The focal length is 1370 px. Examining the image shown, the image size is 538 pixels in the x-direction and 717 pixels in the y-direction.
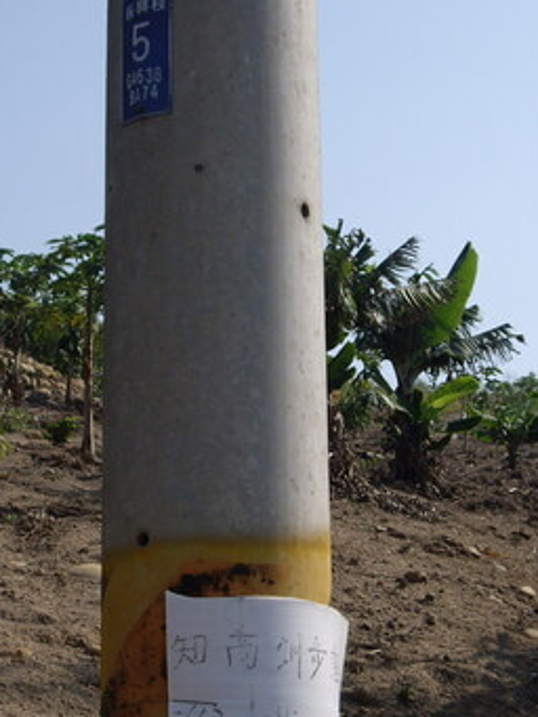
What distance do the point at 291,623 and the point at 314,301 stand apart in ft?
1.85

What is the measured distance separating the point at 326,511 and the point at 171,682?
443 millimetres

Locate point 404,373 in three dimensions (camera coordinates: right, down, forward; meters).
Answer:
(1.30, 0.14, 13.22)

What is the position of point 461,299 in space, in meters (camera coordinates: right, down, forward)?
(1.85, -0.56, 13.34)

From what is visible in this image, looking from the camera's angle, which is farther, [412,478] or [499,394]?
[499,394]

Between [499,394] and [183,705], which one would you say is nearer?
[183,705]

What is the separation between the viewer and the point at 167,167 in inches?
92.9

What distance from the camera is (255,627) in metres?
2.22

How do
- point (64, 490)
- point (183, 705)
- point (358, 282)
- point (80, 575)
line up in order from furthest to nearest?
point (358, 282), point (64, 490), point (80, 575), point (183, 705)

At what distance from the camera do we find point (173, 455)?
7.44 ft

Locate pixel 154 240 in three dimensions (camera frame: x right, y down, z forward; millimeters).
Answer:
(-194, -199, 2345)

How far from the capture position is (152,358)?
7.59 feet

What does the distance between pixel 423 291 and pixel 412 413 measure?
1.21 metres

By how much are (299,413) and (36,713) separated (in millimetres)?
3733

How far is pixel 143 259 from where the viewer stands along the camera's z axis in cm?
235

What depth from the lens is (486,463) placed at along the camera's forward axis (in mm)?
14988

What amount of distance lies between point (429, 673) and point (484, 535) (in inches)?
177

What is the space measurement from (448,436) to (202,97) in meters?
10.8

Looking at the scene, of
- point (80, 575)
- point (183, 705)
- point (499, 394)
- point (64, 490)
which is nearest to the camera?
point (183, 705)

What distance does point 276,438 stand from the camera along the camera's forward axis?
2.30 m

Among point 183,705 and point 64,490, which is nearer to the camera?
point 183,705

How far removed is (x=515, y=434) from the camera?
14051 mm

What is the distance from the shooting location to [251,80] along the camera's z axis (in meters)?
2.38
